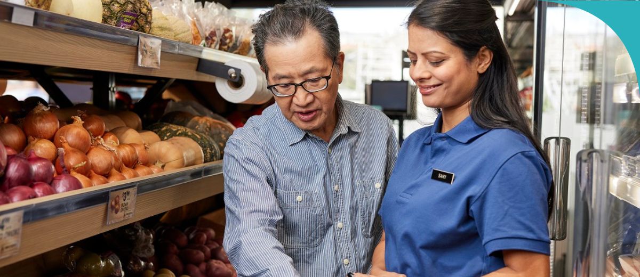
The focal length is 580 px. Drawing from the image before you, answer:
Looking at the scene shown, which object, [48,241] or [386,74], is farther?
[386,74]

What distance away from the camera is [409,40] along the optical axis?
4.66 ft

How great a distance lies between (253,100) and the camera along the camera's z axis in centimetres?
245

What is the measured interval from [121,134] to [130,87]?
1.34 m

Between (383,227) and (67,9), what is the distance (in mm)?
1118

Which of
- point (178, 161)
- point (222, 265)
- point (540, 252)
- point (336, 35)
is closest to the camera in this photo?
point (540, 252)

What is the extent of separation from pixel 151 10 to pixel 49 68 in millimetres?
772

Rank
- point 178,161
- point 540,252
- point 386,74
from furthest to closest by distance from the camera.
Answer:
point 386,74 > point 178,161 > point 540,252

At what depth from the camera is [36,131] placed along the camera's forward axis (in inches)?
68.9

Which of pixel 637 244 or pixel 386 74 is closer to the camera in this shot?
pixel 637 244

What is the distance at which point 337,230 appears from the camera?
5.69 ft

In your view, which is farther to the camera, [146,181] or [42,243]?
[146,181]

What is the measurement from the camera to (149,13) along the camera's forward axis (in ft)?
7.00

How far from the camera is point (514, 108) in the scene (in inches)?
54.7

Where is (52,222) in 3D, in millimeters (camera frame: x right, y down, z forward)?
(-640, 201, 1379)

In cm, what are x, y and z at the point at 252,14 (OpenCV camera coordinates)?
(-80, -146, 682)

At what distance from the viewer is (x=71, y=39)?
5.02 ft

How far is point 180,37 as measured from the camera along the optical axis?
7.75 feet

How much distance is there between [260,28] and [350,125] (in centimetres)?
42

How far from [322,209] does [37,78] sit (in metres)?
1.42

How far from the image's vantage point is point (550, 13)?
2713 mm

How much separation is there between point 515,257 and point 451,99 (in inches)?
15.8

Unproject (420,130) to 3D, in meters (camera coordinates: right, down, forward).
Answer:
(0.28, -0.02, 1.63)
